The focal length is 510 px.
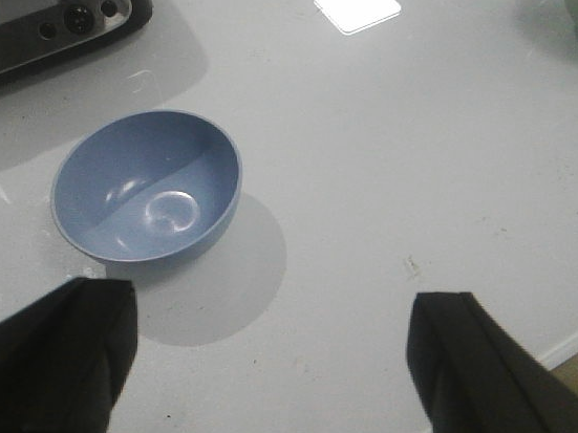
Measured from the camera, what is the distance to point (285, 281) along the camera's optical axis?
37.8 cm

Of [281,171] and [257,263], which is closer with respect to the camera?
[257,263]

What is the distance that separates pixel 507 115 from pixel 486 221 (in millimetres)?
115

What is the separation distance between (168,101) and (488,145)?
0.29 meters

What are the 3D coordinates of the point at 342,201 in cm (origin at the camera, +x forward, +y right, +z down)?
(41.1, 4.3, -1.2)

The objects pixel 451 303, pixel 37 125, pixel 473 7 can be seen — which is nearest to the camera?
pixel 451 303

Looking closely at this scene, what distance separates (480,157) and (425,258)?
0.11 m

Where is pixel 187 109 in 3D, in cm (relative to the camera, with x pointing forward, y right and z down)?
(47.9, -9.5, -10.0)

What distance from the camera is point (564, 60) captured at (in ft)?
1.60

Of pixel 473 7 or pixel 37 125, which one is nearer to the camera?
pixel 37 125

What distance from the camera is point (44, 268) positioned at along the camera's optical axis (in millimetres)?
393

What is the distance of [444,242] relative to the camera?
387 mm

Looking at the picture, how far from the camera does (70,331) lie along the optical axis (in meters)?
0.09

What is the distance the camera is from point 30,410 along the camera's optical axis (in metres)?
0.07

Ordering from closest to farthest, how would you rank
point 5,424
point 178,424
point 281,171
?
1. point 5,424
2. point 178,424
3. point 281,171

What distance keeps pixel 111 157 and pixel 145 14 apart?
19.9 cm

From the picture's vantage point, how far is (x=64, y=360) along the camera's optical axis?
3.28 inches

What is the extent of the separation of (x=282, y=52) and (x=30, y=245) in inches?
11.56

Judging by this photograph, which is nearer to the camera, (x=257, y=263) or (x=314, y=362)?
(x=314, y=362)

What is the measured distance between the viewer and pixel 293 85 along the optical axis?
1.603ft

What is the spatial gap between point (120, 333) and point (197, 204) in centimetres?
32.3

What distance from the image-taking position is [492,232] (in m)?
0.39

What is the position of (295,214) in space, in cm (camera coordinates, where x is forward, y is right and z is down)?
(40.8, 0.5, -0.2)
